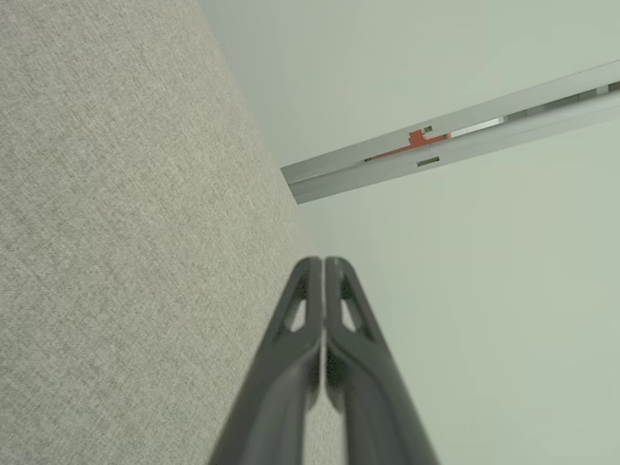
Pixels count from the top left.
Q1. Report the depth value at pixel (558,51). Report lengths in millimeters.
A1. Maybe 624 millimeters.

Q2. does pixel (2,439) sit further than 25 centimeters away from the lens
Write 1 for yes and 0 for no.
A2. 0

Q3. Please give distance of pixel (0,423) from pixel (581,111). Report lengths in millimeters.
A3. About 745 millimeters, straight-line.

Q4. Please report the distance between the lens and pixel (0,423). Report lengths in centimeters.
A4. About 14.7 centimeters.

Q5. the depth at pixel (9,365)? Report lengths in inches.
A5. Estimated at 6.0 inches.

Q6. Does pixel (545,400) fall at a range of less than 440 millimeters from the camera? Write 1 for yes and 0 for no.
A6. 0

